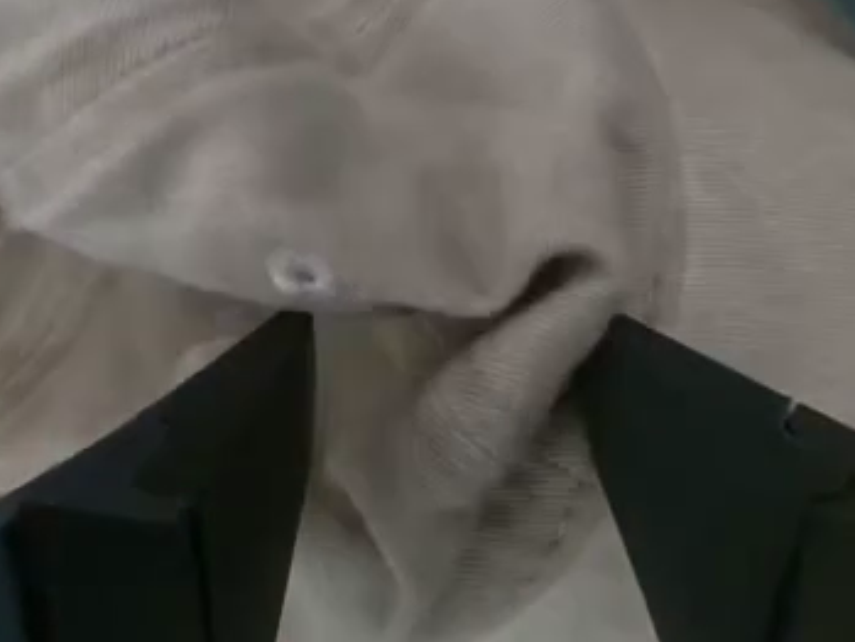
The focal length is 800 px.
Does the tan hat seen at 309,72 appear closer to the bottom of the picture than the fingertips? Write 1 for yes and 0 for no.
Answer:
0
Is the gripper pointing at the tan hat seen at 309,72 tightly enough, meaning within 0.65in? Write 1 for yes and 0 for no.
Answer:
0
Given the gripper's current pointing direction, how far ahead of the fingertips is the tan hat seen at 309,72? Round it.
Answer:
2cm
